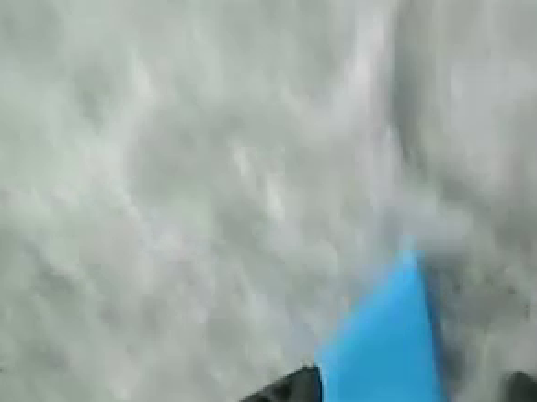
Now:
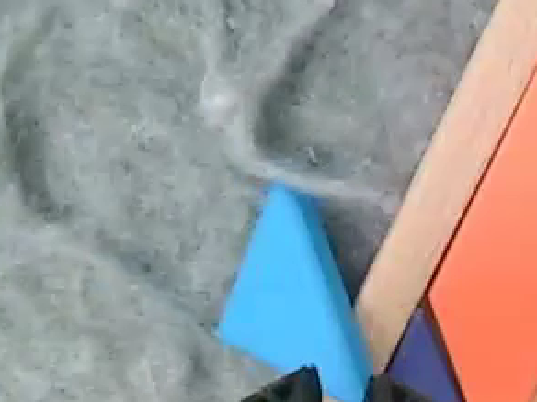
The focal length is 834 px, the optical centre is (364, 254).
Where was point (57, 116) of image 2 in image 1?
[449, 58]
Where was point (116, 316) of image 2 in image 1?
[486, 297]
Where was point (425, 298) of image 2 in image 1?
out of view
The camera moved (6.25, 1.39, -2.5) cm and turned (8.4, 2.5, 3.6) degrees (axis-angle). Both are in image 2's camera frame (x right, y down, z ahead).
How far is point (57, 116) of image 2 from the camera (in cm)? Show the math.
Match in image 1: (449, 58)
Lens distortion: small
With the camera's turn undone = (449, 58) rotated by (-8.4, -2.5, -3.6) degrees = (402, 180)
Shift in x = 402 - 57 = 345 px
Pixels from centre = 402 - 364 = 38 px
Depth = (focal length * move right - pixels from centre * move ahead) / shift = (834 * 6.25 - 38 * (-2.5)) / 345 = (5212.5 - (-95)) / 345 = 5307.5 / 345 = 15.4 cm
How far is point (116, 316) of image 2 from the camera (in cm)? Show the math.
Match in image 1: (486, 297)
Lens distortion: small
With the camera's turn undone = (486, 297) rotated by (-8.4, -2.5, -3.6) degrees = (457, 414)
Shift in x = 457 - 116 = 341 px
Pixels from centre = 457 - 364 = 93 px
Depth = (focal length * move right - pixels from centre * move ahead) / shift = (834 * 6.25 - 93 * (-2.5)) / 341 = (5212.5 - (-232.5)) / 341 = 5445 / 341 = 16.0 cm
